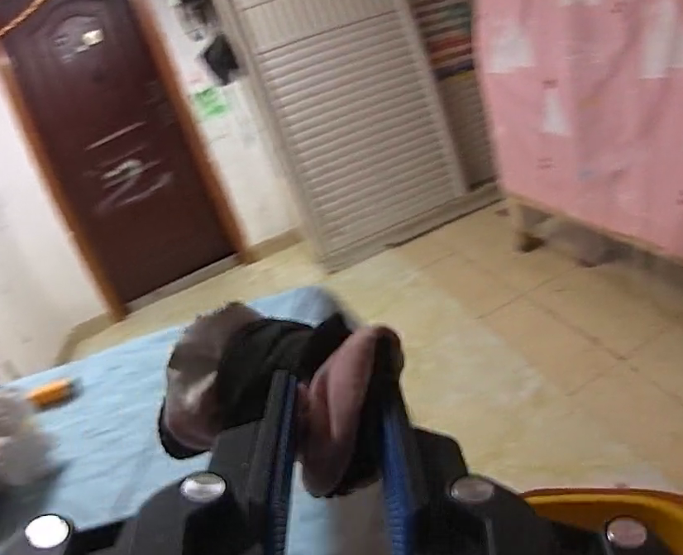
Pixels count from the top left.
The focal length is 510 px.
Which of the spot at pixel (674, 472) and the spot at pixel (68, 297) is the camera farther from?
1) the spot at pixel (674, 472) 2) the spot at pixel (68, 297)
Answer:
2)
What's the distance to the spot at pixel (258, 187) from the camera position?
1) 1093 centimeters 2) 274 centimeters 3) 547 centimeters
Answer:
2)
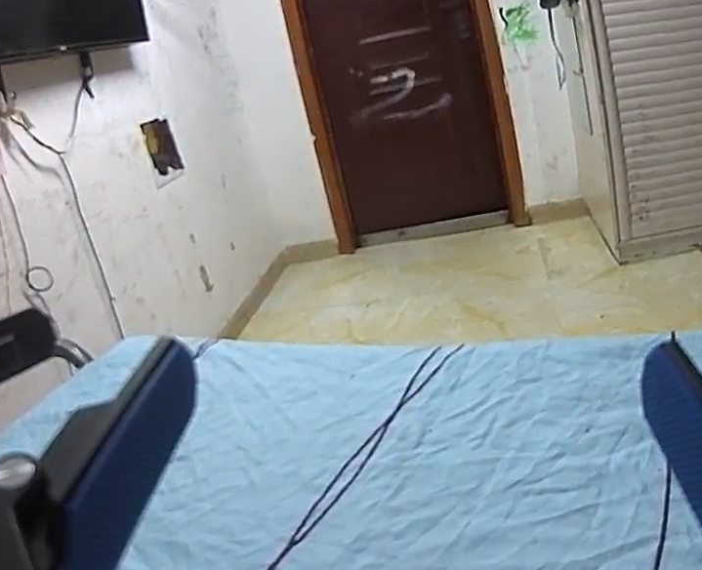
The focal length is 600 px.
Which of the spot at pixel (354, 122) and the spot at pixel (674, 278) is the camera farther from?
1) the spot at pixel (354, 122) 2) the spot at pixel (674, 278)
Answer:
1)
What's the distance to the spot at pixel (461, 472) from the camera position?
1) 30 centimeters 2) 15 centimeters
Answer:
1)
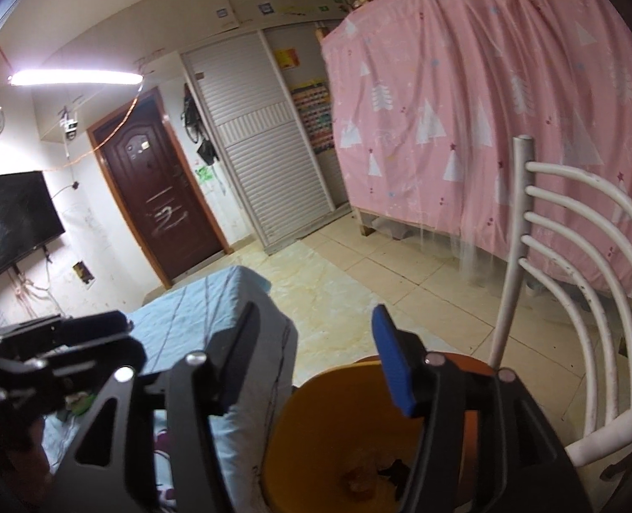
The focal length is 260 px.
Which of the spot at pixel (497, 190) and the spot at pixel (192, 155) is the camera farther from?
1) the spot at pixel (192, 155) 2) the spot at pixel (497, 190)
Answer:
1)
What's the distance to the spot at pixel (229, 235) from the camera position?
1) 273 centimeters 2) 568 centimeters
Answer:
1)
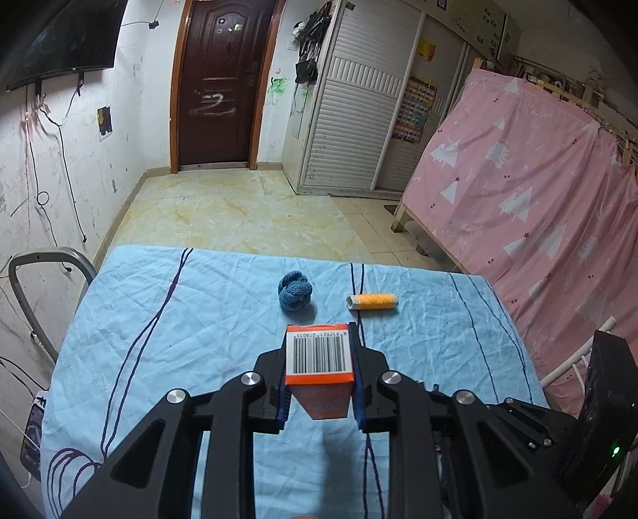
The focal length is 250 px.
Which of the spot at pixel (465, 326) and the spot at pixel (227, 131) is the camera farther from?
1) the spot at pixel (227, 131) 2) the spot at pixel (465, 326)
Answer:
1)
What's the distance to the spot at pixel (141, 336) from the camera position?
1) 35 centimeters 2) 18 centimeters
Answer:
2)
